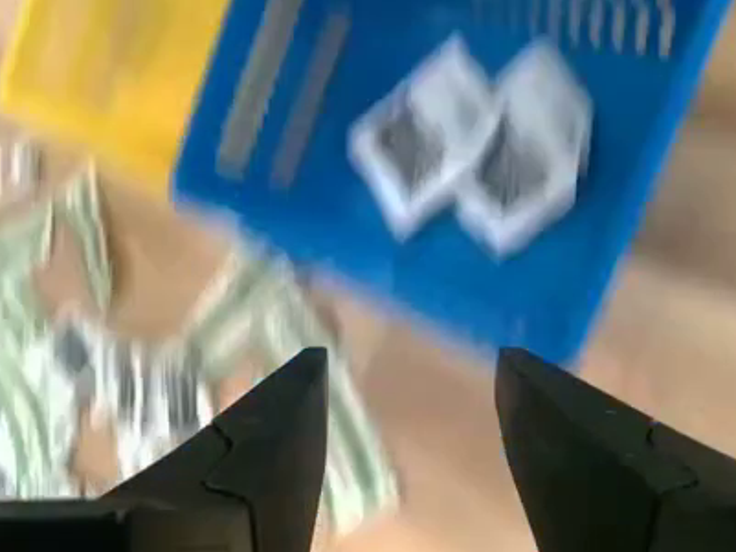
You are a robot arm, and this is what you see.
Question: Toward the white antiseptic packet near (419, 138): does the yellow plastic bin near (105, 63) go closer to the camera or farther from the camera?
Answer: closer

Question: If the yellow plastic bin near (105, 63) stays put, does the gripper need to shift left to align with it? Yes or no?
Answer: yes

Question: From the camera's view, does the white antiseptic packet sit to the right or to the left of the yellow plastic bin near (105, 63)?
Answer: right

